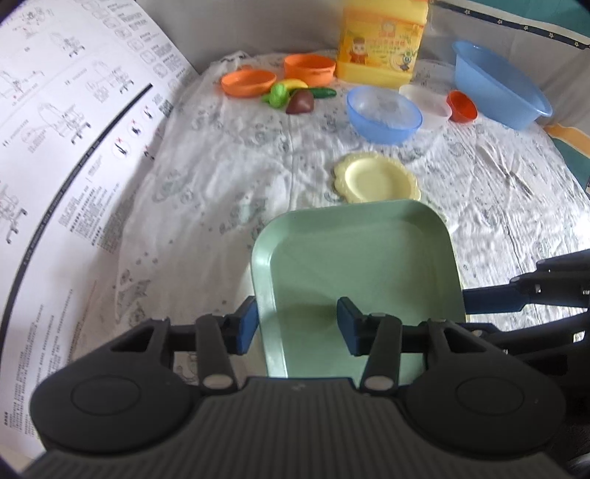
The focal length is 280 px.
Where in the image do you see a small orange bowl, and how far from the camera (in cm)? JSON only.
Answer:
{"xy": [461, 107], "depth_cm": 39.8}

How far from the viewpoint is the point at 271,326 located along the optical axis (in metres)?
0.153

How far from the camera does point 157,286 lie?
0.221 m

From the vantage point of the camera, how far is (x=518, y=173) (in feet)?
1.115

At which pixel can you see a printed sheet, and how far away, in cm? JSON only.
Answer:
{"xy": [74, 147], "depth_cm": 24.5}

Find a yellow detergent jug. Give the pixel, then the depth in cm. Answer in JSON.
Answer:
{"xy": [384, 41], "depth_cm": 36.8}

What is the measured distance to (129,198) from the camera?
0.999ft

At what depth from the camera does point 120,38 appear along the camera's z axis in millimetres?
330

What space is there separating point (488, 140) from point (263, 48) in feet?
1.682

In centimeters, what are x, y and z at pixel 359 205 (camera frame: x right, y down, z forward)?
(4.0, -2.0, 17.4)

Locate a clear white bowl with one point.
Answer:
[428, 101]

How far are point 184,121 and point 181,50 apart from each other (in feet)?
1.094

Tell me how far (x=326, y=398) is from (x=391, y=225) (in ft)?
0.487

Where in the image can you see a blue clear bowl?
(384, 111)

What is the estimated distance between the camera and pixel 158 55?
1.400ft

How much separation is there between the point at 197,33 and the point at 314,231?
2.013 ft

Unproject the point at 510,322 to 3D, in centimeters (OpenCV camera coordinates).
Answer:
(21.1, 8.5, 20.1)

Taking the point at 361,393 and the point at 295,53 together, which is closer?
the point at 361,393

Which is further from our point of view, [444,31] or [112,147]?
[444,31]

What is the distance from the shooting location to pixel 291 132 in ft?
1.121

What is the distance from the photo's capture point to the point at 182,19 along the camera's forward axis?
44.6 cm

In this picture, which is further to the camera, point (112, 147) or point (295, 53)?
point (295, 53)

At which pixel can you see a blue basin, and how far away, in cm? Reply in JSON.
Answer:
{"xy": [498, 96], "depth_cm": 36.9}
